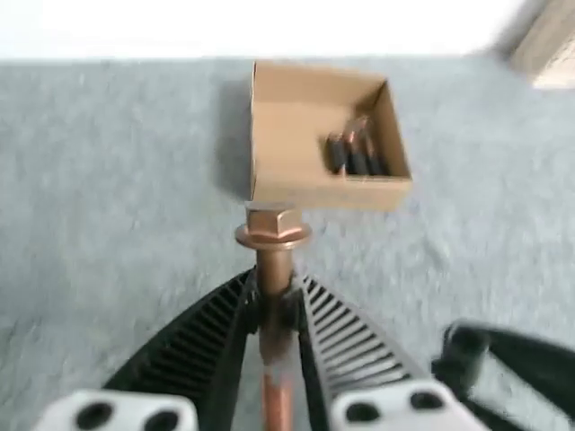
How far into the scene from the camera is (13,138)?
402mm

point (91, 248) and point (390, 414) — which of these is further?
point (91, 248)

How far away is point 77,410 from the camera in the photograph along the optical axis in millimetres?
74

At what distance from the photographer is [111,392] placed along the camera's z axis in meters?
0.078

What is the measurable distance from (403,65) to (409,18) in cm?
6.4

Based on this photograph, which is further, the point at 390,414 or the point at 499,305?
the point at 499,305

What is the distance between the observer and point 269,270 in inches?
4.81

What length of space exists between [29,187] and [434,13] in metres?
0.488

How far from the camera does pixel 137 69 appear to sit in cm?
47.5

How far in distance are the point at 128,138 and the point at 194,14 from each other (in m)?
0.155

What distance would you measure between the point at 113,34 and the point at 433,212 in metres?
0.396

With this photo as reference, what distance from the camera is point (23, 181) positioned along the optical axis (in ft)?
1.244

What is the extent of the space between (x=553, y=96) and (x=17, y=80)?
670mm

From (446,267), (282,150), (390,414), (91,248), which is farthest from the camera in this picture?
(282,150)

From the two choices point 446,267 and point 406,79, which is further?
point 406,79

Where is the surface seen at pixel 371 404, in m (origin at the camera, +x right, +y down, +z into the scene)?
(0.015, 0.034, 0.074)

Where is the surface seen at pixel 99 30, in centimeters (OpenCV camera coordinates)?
(-20.4, -19.9, 43.9)

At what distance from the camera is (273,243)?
118 millimetres

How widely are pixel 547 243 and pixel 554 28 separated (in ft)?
0.913

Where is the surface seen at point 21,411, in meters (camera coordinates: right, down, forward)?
(-0.187, 0.138, 0.283)

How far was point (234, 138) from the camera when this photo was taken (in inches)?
17.43

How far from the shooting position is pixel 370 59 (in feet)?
1.788

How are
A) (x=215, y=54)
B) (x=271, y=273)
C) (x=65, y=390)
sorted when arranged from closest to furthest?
(x=271, y=273) → (x=65, y=390) → (x=215, y=54)
